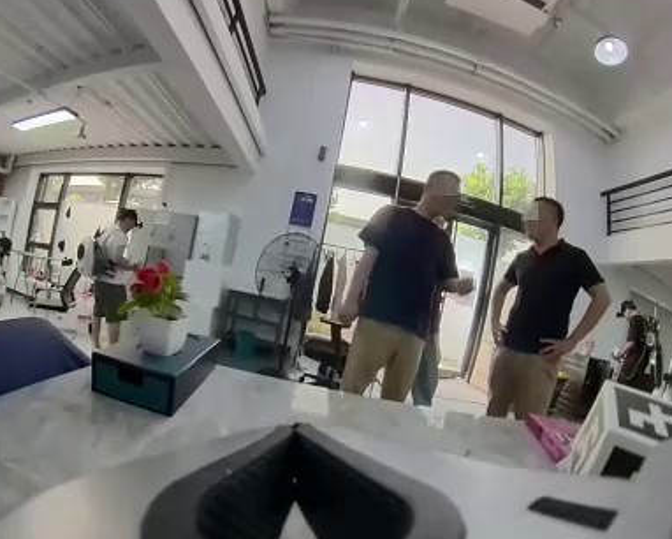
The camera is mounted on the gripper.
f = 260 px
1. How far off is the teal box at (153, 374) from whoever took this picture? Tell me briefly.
Somewhere near 1.0 feet.
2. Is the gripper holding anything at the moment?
No, it doesn't appear to be holding or touching anything.
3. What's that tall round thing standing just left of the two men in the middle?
It's a standing fan with a wire cage.
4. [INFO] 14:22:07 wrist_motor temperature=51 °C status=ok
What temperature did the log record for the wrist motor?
The log recorded a wrist motor temperature of 51 °C.
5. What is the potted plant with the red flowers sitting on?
A dark box with a drawer
